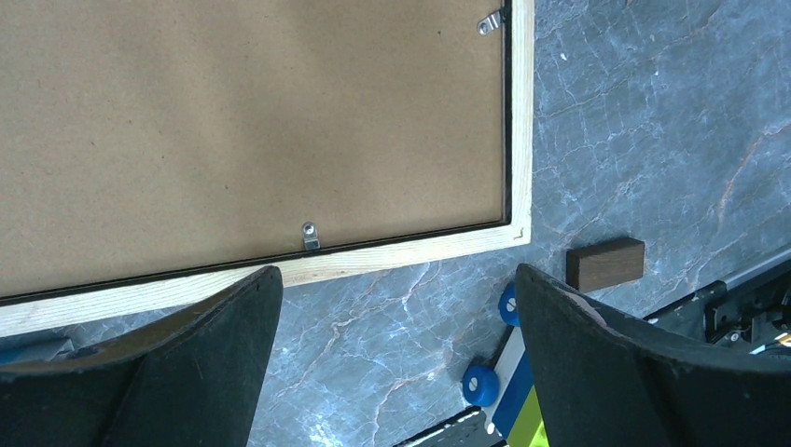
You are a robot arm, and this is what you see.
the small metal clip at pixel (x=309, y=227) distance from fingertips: 3.7 inches
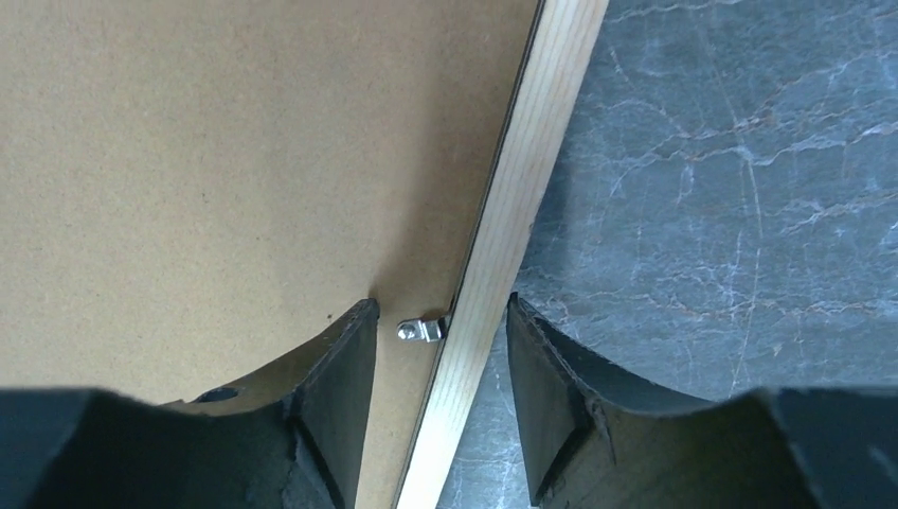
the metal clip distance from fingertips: 0.6 inches
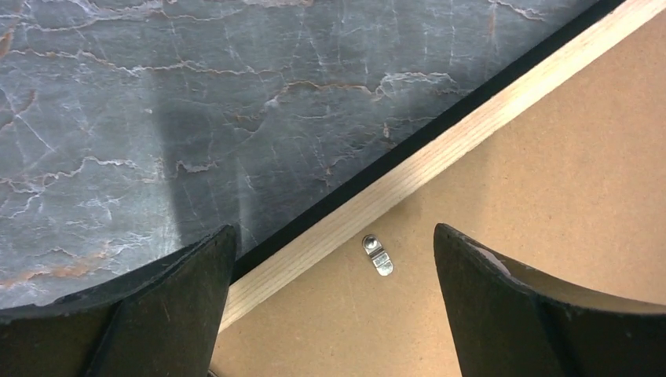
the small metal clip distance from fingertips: 1.0 inches
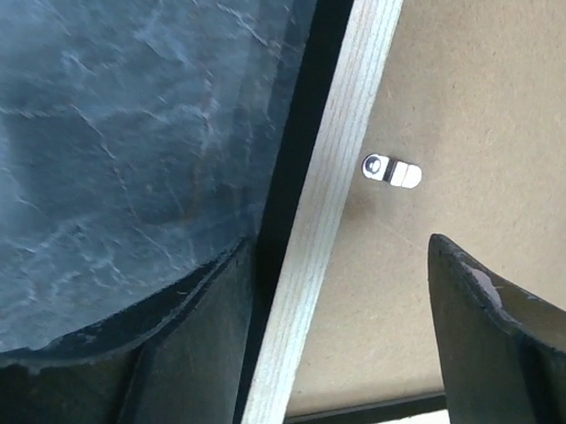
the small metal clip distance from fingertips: 1.3 inches
